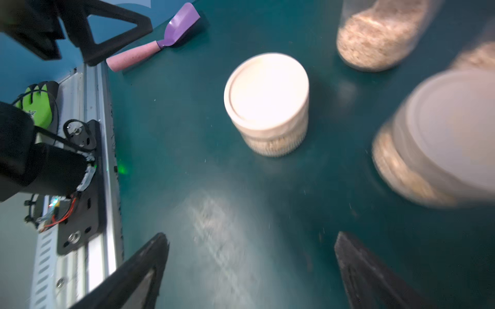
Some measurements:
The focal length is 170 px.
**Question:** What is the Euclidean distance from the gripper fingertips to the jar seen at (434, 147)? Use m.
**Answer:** roughly 0.129 m

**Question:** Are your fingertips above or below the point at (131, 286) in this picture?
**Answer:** above

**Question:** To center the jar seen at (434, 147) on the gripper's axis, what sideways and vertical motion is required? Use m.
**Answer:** right by 0.118 m and up by 0.037 m

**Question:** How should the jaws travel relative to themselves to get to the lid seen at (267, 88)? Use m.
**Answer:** right by 0.017 m, up by 0.059 m and forward by 0.106 m

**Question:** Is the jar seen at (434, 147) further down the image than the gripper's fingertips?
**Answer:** no

